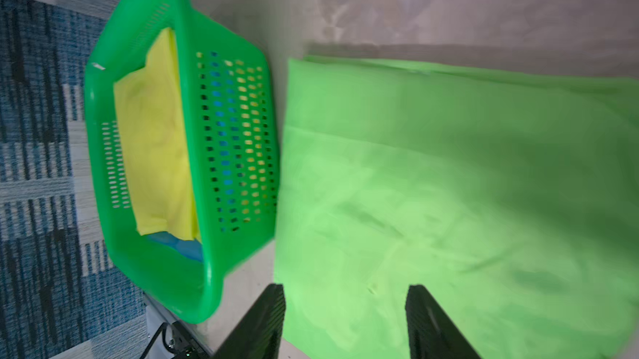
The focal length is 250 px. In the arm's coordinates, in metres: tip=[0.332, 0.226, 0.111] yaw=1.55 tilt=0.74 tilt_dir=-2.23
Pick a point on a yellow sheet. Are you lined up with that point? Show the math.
Yellow sheet: pixel (146, 93)
Where the gripper would land, going straight down: (415, 244)
Error right in the image ≈ -0.282 m
Error up in the image ≈ 0.111 m
Image right, in the arm's axes = (cos(yaw), sin(yaw)) = (cos(1.55), sin(1.55)) = (0.021, 1.000)
Image up, in the arm's axes = (-sin(yaw), cos(yaw)) = (-1.000, 0.021)
Move = error right × image right + error up × image up = -0.282 × (0.021, 1.000) + 0.111 × (-1.000, 0.021) = (-0.117, -0.280) m
Goal = tip + move = (0.332, 0.226) + (-0.117, -0.280) = (0.215, -0.054) m
Length of the move = √((-0.117)² + (-0.280)²) = 0.303 m
Lined up (within 0.02 m)? 0.303 ≥ 0.02, so no
